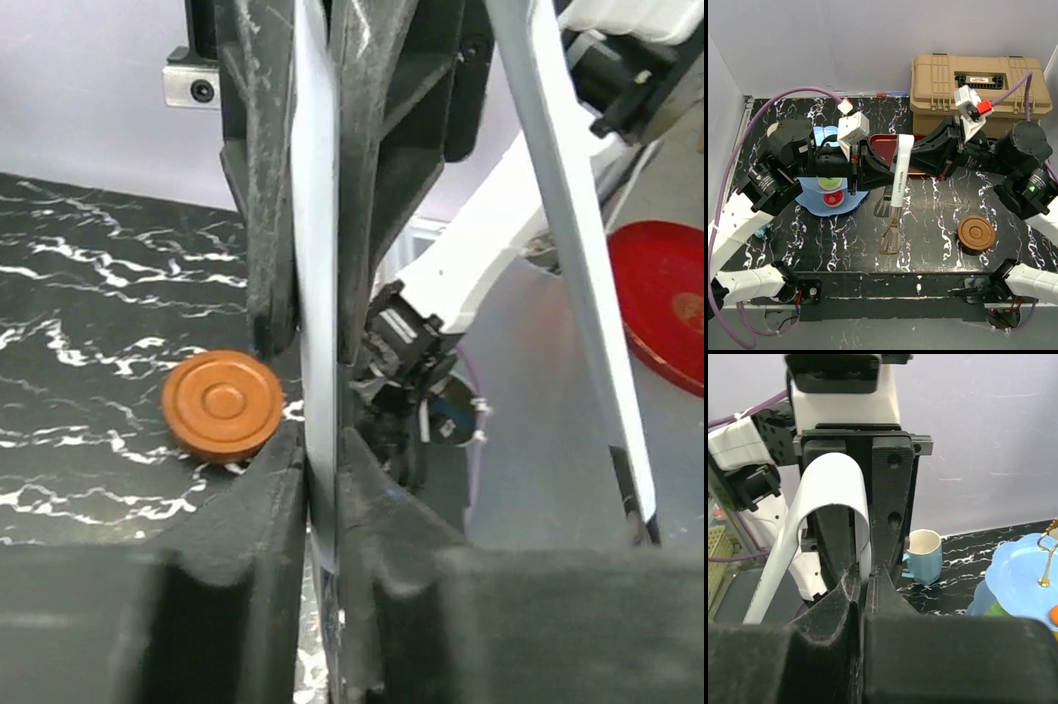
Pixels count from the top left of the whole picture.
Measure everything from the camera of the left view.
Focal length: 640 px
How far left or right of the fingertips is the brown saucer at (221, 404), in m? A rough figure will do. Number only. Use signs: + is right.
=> -0.10
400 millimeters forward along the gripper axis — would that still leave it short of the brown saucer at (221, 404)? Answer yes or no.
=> No.
